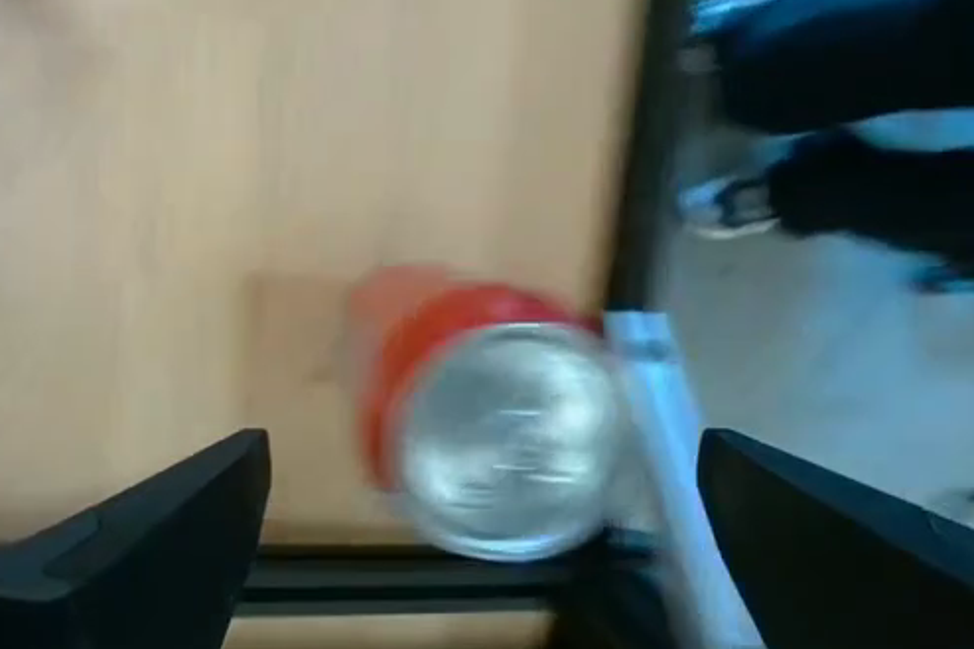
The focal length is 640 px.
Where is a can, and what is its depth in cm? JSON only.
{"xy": [486, 383], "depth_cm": 14.7}
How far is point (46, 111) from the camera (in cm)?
21.9
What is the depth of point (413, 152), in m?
0.252
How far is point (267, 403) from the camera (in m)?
0.256
